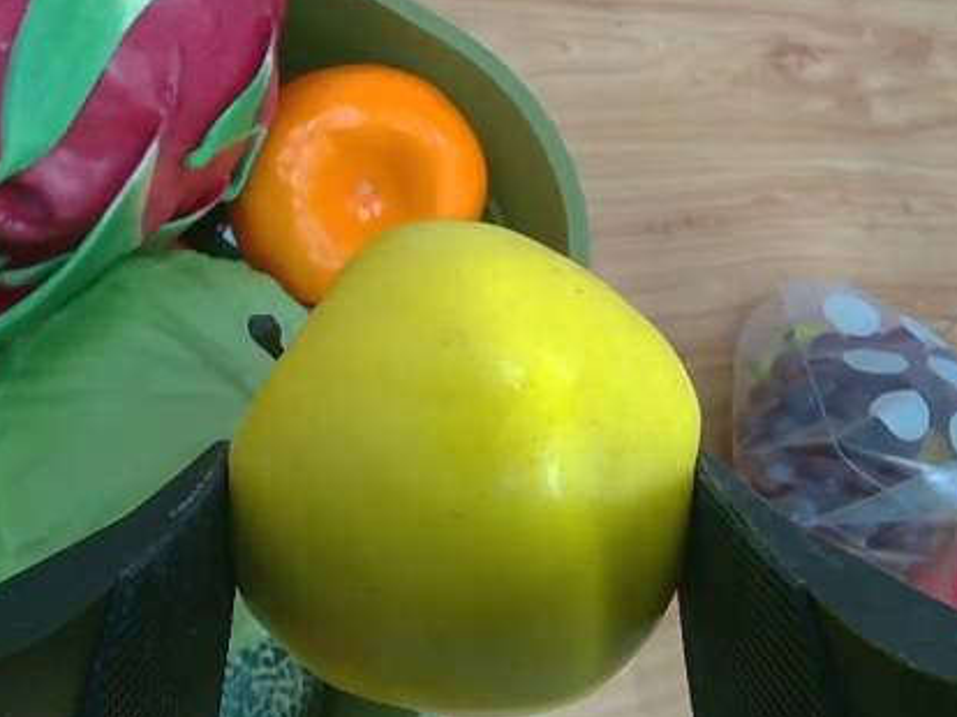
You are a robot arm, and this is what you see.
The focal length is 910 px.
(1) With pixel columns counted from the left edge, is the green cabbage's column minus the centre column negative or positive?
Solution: negative
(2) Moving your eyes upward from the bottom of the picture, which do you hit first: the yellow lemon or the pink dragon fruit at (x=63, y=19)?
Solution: the yellow lemon
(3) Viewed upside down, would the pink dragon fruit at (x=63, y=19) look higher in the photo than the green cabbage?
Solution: no
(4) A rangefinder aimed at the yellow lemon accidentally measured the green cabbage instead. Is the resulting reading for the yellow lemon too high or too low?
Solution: too high
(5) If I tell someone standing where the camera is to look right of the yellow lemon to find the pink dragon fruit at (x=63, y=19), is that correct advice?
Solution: no
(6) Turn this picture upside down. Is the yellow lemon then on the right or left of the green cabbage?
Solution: left
